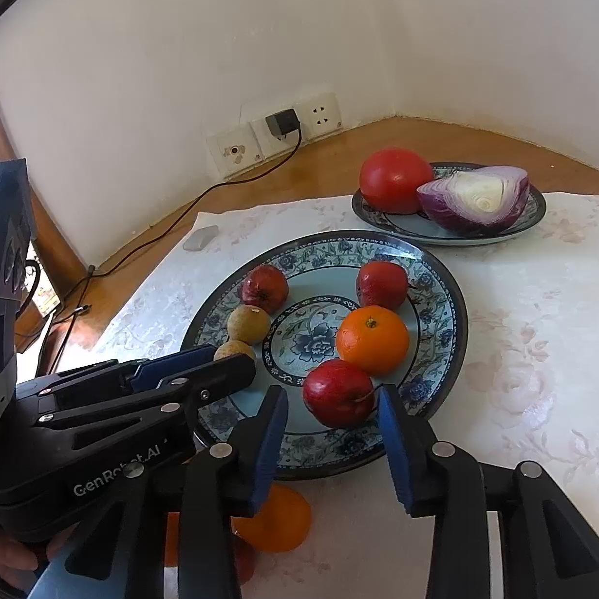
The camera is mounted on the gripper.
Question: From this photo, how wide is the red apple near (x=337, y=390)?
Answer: 2.9 centimetres.

